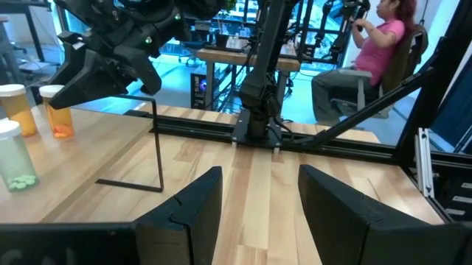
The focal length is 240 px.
For the TCP to aim directly at the white cap seen at (10, 90), the required in-plane correction is 27.4 cm left and 1.0 cm up.
The approach-axis offset between the TCP and the white cap seen at (10, 90) is 17.7 cm.
Relative to my fingers, the orange bottle seen at (60, 117) is on my left.
